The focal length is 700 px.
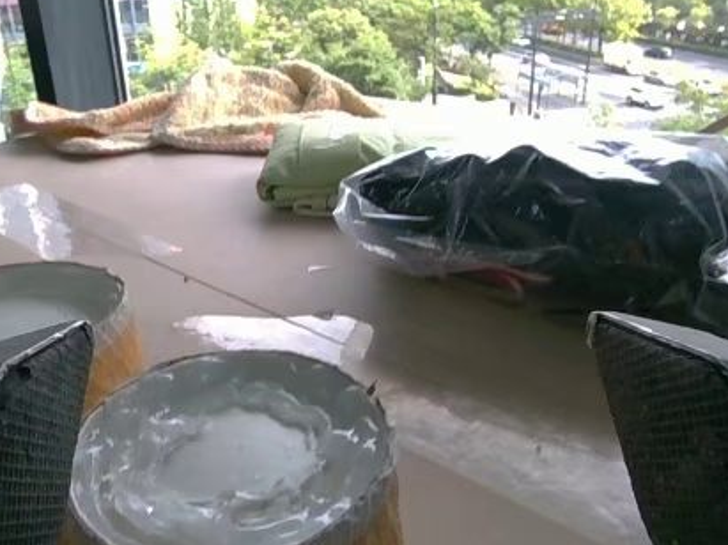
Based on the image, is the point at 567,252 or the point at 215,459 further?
the point at 567,252

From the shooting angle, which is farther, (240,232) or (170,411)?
(240,232)

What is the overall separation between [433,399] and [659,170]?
0.126 meters

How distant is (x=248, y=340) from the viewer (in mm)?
304

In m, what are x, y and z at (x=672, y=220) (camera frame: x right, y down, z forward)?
(0.114, -0.019, 0.277)

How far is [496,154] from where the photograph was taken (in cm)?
31.5

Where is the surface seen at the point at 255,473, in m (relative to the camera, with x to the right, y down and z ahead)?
(-0.017, 0.032, 0.111)

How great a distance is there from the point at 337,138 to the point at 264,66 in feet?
0.940

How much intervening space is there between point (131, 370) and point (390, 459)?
6.7 centimetres

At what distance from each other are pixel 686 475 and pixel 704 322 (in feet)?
0.712

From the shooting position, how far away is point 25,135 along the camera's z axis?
2.185 feet

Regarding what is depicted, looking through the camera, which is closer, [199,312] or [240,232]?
[199,312]

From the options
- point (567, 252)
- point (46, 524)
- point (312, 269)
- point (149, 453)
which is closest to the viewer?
point (46, 524)

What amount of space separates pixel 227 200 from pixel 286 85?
24.8cm

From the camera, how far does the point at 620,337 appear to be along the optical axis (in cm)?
9.9

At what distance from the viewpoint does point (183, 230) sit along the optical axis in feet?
1.377

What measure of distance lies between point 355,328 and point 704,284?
13.5cm

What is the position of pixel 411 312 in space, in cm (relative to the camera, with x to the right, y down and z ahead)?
(2.1, 1.8, 32.9)

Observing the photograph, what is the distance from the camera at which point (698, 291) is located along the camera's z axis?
27.3 centimetres

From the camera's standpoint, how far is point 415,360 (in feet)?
0.957

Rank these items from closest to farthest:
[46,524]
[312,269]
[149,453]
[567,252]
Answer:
[46,524] < [149,453] < [567,252] < [312,269]

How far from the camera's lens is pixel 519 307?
0.332 metres

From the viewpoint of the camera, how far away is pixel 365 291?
0.347 meters
